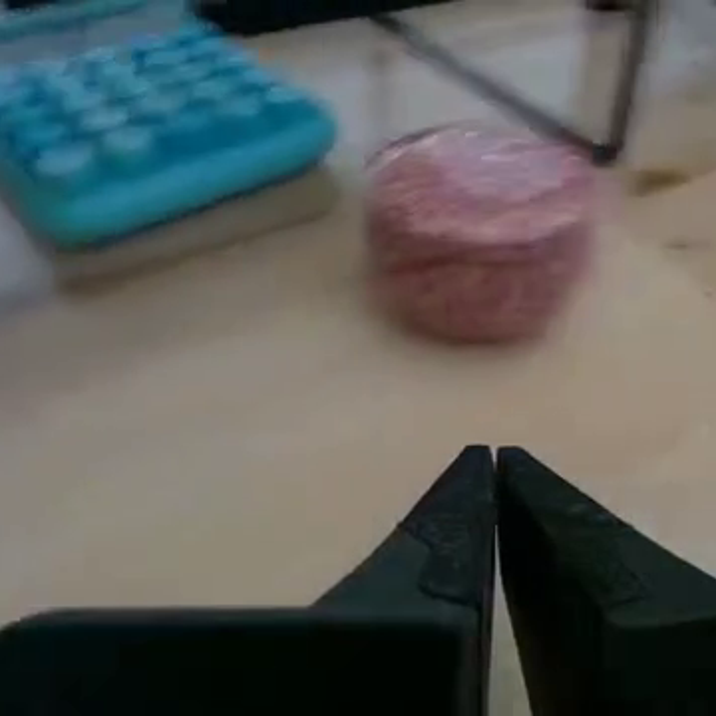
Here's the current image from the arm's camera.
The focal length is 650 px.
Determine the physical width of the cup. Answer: 6.2 centimeters
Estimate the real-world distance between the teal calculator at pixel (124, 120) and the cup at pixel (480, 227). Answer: 13.2 centimeters
